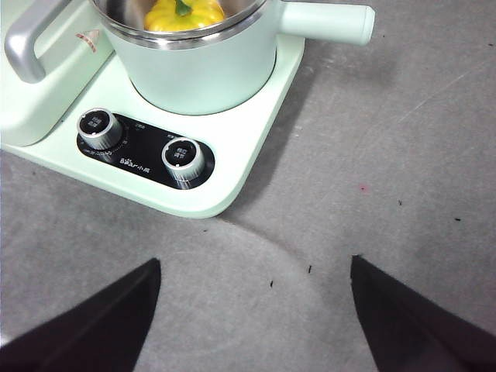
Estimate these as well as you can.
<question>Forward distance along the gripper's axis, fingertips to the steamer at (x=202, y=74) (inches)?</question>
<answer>7.8 in</answer>
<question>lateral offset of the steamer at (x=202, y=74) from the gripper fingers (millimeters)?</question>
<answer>left: 43 mm</answer>
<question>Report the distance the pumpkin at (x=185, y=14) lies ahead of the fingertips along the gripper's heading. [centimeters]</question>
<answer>25.0 cm</answer>
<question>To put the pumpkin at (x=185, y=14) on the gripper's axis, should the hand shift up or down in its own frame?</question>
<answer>up</answer>
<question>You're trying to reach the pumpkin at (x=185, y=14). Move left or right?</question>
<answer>left</answer>
